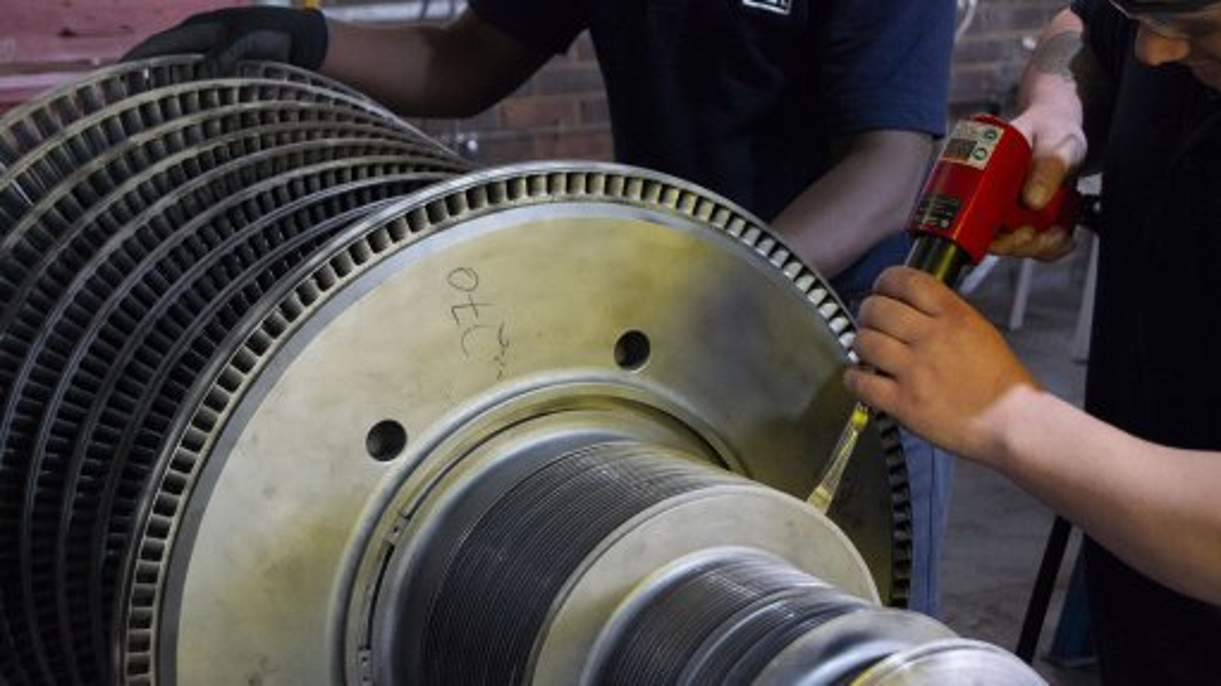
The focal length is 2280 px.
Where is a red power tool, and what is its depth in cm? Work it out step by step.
Pixel: (961, 230)
Opposite edges: (813, 503), (1014, 130)
Size in the image = sqrt((1014 - 813)^2 + (503 - 130)^2) = 424 px
True size: about 30.0 cm
Distance from the camera = focal length * true size / size in the image = 2280 * 30.0 / 424 = 161.3 cm
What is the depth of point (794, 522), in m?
1.311
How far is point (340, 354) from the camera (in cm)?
130.8
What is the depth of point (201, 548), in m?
1.297
